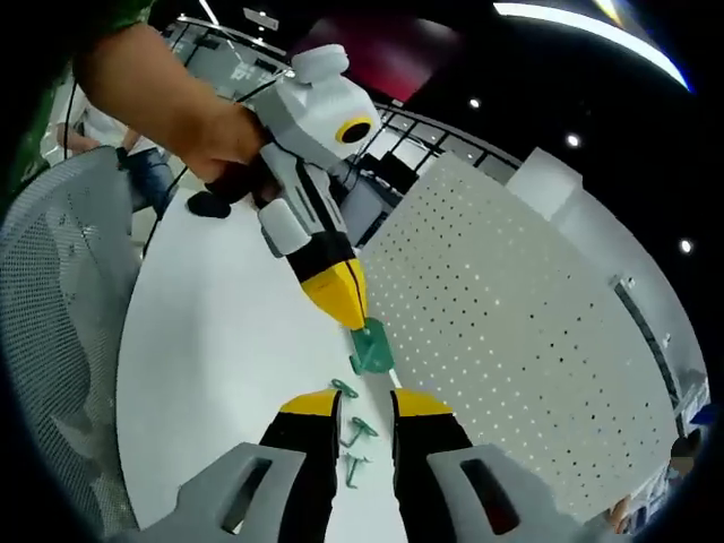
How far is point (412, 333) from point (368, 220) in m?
2.008

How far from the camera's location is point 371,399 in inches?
13.44

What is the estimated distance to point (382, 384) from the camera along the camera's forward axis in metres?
0.385

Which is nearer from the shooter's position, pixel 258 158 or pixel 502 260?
pixel 258 158

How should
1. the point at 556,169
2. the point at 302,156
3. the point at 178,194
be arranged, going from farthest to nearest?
the point at 556,169 > the point at 178,194 > the point at 302,156

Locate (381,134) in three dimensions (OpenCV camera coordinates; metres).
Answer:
(0.392, -3.560, 5.048)

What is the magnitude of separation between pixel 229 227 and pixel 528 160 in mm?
3085

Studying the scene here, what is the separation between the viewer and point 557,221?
1.964 metres

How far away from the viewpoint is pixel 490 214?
339mm

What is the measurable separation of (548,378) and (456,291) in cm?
20.0

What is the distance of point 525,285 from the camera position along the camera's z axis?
0.925ft

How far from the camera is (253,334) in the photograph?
0.971 feet

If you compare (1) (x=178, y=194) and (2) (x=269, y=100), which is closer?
(2) (x=269, y=100)

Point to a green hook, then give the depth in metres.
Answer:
[371,346], 0.159 metres

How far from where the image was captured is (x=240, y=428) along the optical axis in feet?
0.625

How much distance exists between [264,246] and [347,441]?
15.23 inches

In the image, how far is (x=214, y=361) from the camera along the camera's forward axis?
0.745ft

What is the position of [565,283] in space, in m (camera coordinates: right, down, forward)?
(0.266, 0.005, 0.238)
